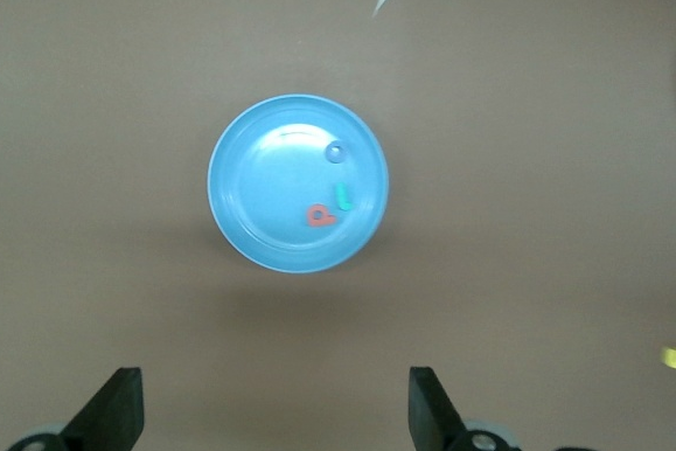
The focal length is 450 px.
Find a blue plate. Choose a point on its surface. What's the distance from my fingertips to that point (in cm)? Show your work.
Where the fingertips would meet: pixel (277, 377), depth ≈ 16.4 cm
Blue plate: pixel (298, 171), depth ≈ 51.6 cm
Forward = object depth - fingertip depth = 51.6 - 16.4 = 35.2 cm
Right of the fingertips ≈ 0.2 cm
Down from the fingertips ≈ -10.2 cm
Straight-line distance = √(forward² + right² + down²) = √(35.2² + 0.2² + (-10.2)²) = 36.6 cm
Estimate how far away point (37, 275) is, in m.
0.53
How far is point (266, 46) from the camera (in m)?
0.50
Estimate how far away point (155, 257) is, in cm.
52.9
